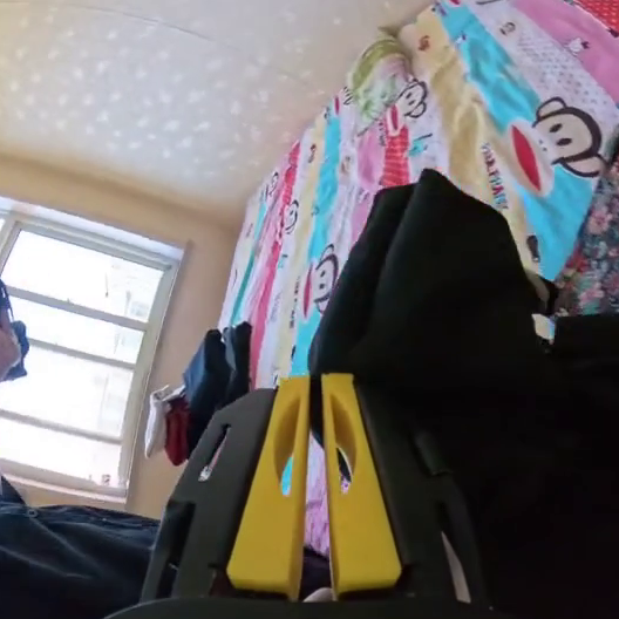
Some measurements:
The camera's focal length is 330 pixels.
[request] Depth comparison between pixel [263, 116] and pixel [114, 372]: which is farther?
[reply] pixel [114, 372]
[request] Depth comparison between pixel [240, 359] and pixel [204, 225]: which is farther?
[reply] pixel [204, 225]
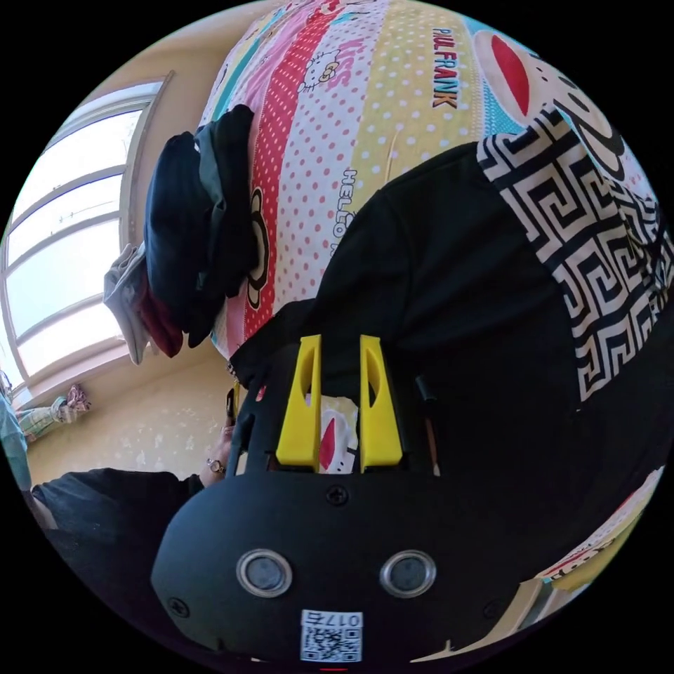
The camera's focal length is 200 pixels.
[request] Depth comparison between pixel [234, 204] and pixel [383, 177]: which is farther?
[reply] pixel [234, 204]
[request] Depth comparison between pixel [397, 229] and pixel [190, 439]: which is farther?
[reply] pixel [190, 439]
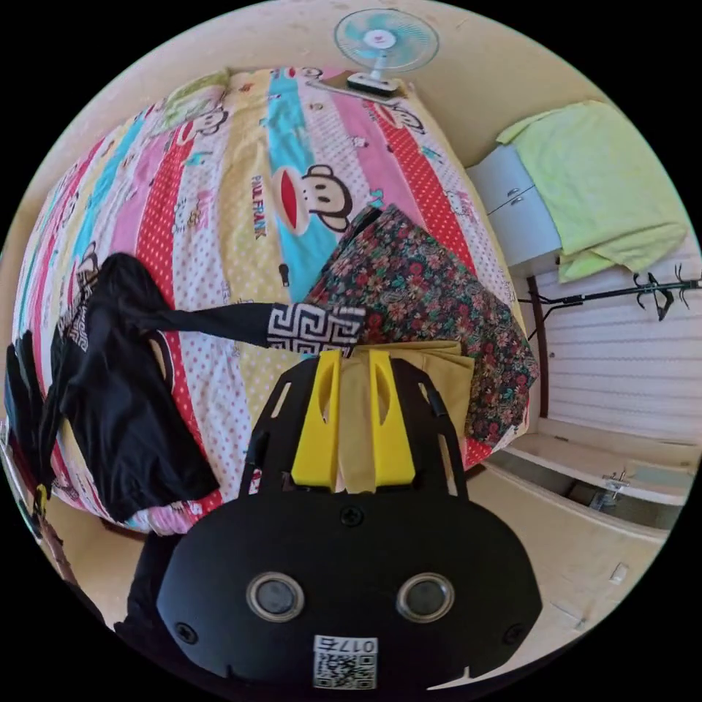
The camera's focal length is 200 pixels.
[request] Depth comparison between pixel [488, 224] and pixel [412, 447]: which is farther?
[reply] pixel [488, 224]
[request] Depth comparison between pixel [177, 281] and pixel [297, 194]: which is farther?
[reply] pixel [297, 194]
